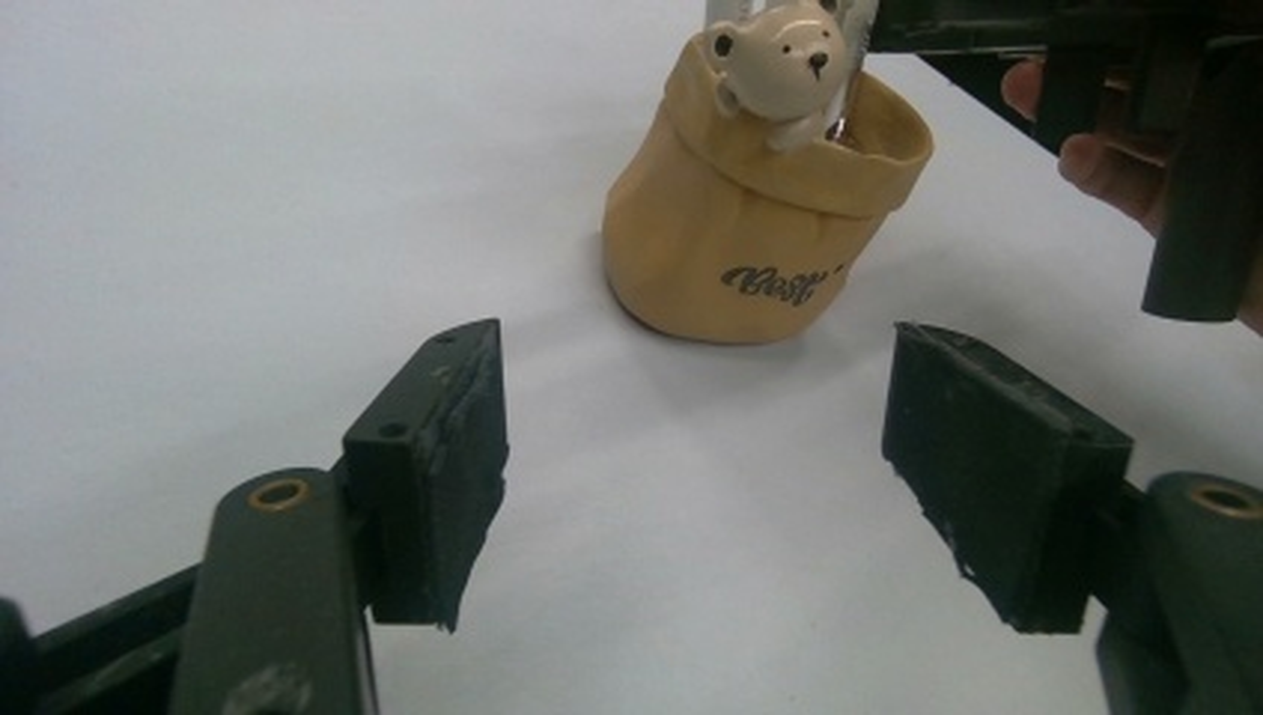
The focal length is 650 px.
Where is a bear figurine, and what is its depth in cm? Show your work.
Pixel: (778, 52)
Opposite edges: (715, 97), (847, 58)
Span in pixels = √((847 − 715)² + (97 − 58)²) = 138 px
Actual span ≈ 3.2 cm
Depth = focal length × actual span / span in pixels = 650 × 3.2 / 138 = 15.1 cm
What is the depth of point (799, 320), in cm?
21.4
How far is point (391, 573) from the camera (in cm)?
7.1
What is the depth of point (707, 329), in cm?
20.6
